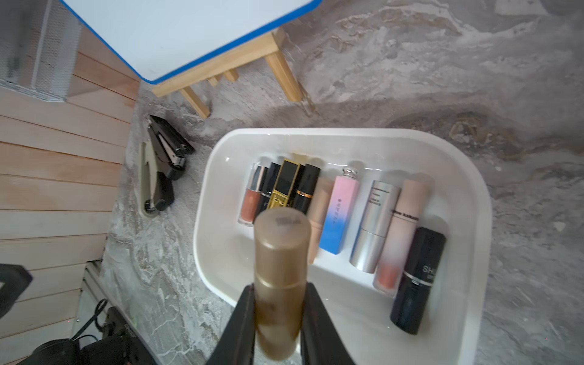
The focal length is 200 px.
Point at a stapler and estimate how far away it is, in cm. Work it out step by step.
Pixel: (163, 151)
Edges: (146, 217), (173, 128)
Size in the image = sqrt((173 - 146)^2 + (217 - 128)^2) = 93 px
Actual size ≈ 17.4 cm
Depth = focal length * actual size / size in the image = 200 * 17.4 / 93 = 37.4 cm
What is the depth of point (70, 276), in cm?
54.9
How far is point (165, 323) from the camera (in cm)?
37.1
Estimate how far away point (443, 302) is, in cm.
16.5
